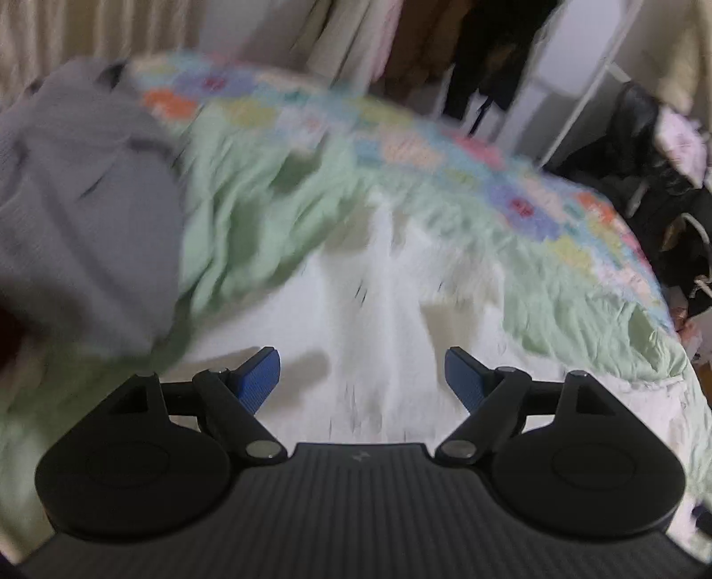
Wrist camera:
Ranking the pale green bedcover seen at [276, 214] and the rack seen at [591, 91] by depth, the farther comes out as the rack.
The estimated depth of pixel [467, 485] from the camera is 5.1 cm.
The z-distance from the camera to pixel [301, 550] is 3.9 cm.
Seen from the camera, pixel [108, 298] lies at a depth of 14.9 cm.
